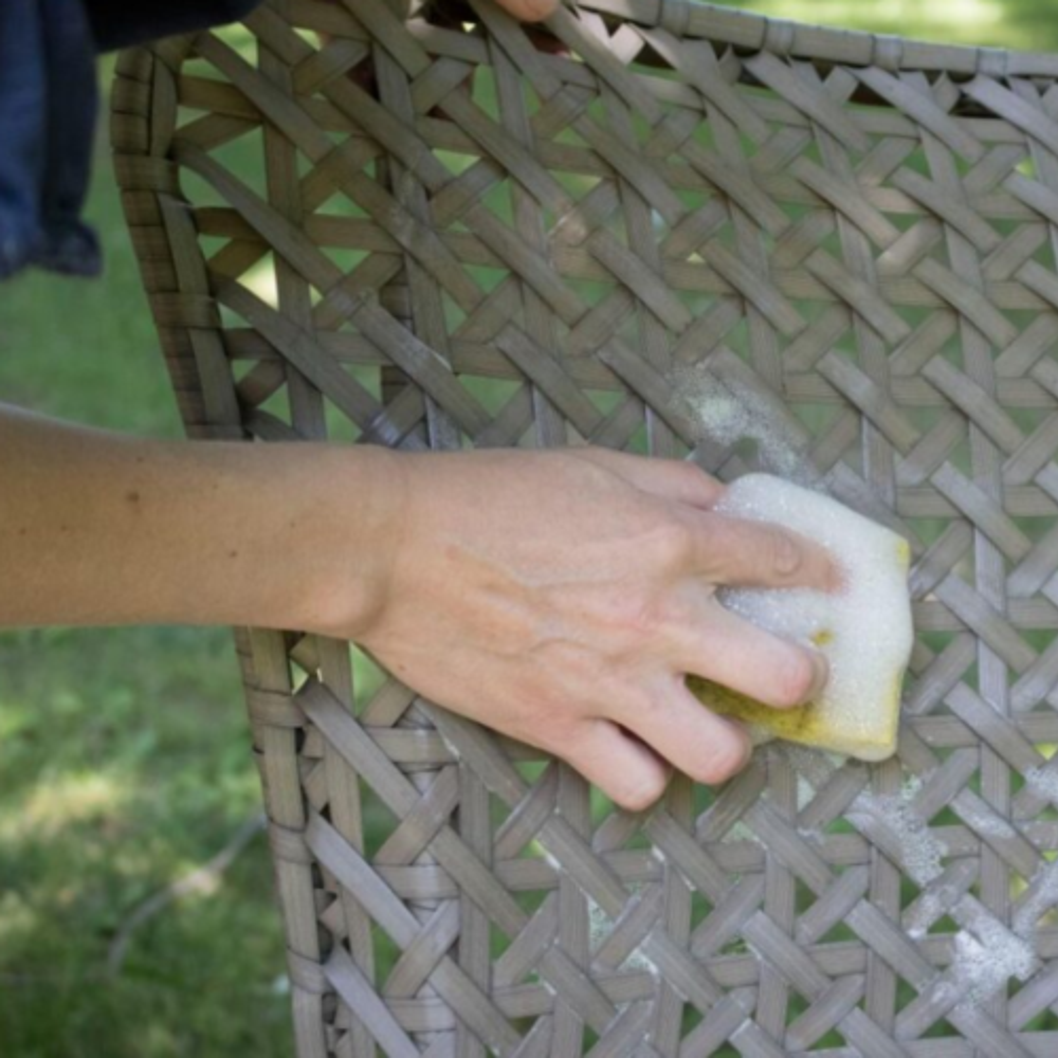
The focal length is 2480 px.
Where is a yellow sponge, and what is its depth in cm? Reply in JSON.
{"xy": [828, 623], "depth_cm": 73.4}
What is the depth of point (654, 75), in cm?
78.9
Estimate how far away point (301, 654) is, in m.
0.715
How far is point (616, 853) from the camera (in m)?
0.730
